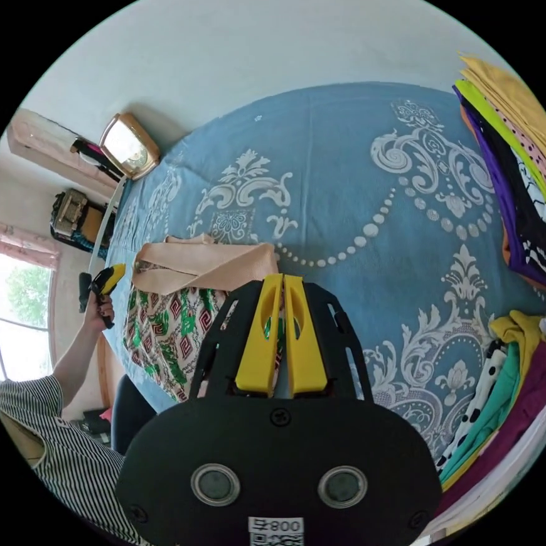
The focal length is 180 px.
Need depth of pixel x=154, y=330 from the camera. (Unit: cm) Roughly 48.0 centimeters.
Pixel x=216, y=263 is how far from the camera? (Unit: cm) Roughly 41.0 centimeters.
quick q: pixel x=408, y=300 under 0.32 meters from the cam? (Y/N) Y.
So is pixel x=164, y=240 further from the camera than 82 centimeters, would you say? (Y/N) N.
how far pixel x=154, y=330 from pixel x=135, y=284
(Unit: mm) Roughly 243 millimeters.
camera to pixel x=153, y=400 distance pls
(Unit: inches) Roughly 17.5 inches.
